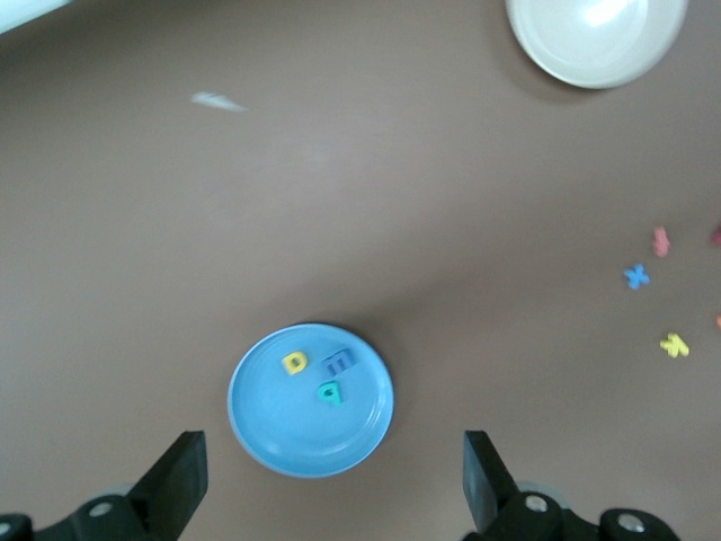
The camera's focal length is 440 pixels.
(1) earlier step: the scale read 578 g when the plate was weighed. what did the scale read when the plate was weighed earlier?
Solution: it read 578 g.
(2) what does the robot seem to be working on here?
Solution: probably sorting small letters onto a plate
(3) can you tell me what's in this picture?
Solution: a top-down view of a grayish-brown surface with a blue plate holding three small colorful letters, a white dish near the top edge, a few more small colorful pieces on the right, and dark gripper parts at the bottom.
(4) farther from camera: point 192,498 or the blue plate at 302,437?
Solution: The blue plate at 302,437
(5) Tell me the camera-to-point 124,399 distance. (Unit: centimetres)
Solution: Around 53.7 cm
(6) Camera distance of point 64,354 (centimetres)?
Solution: Around 52.3 cm
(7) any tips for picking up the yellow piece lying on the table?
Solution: pinch it gently by its sides with the fingertips close to the table, since it's small and could slip away.
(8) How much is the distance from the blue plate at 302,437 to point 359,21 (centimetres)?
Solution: Around 49.9 cm
